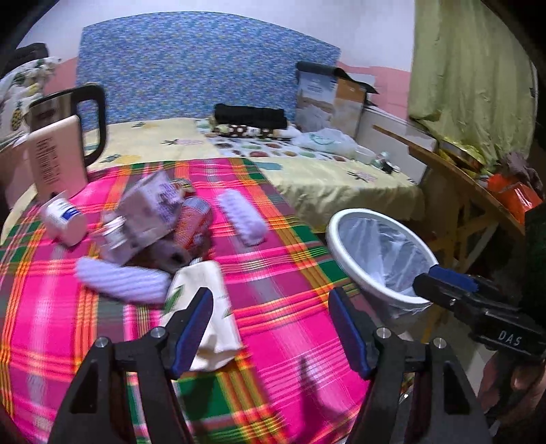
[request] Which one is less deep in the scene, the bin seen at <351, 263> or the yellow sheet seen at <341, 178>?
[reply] bin
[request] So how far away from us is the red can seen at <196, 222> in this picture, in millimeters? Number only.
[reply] 218
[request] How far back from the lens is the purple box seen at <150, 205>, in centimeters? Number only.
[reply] 16
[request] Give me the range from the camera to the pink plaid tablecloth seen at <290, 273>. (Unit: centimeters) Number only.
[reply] 25
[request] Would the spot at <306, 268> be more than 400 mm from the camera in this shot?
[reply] No
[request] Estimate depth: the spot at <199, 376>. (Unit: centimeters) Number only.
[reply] 13
